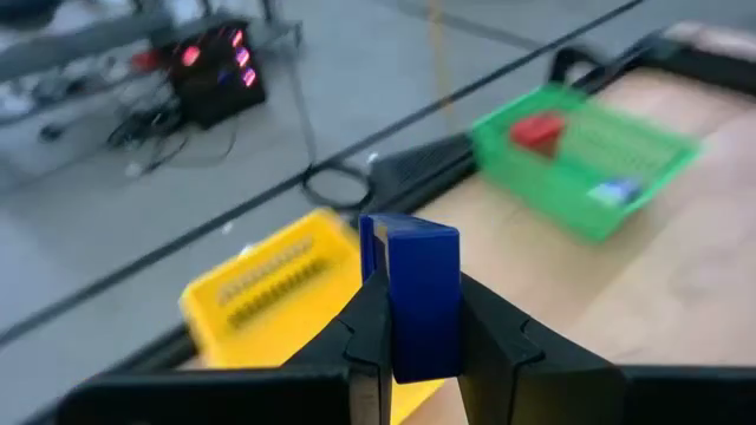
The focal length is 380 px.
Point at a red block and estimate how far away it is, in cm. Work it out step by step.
Location: (536, 130)
Endpoints: (516, 123), (559, 138)
Size in the image = √((559 − 516)² + (138 − 123)²) = 46 px
Actual size ≈ 4.2 cm
Distance from the camera = focal length × actual size ÷ size in the image = 380 × 4.2 ÷ 46 = 34.7 cm
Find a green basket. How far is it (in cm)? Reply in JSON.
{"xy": [616, 148], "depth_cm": 35.6}
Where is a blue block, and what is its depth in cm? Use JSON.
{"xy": [410, 246], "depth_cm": 8.3}
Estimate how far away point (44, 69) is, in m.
1.776
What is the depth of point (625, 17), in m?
2.671
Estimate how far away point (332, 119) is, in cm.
209.9
